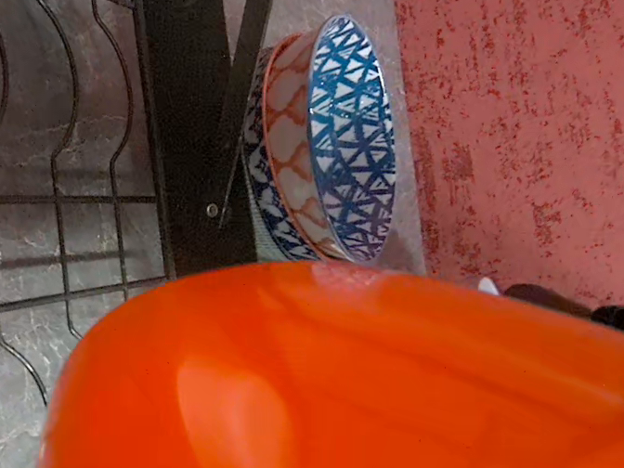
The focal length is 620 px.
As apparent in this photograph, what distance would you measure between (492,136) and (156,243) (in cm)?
54.8

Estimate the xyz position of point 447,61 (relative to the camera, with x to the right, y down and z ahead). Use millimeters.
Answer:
(140, -185, 807)

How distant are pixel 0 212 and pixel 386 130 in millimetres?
230

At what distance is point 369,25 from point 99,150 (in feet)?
1.476

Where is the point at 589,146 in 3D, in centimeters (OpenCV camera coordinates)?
(26.1, -8.2, 75.1)

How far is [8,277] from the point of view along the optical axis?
23.1 centimetres

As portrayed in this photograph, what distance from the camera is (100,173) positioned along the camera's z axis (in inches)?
11.38

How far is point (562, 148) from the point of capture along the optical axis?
760mm

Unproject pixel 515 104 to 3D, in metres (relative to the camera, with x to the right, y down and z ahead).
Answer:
(0.202, -0.130, 0.777)

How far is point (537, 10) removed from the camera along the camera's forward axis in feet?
2.537

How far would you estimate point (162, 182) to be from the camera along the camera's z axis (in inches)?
11.48

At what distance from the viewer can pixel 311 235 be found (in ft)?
1.005

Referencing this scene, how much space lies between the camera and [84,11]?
0.965ft

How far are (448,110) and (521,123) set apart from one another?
0.075 metres

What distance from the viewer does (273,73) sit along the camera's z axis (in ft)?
1.005

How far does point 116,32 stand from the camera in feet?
1.016

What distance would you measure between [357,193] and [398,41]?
49.3 centimetres
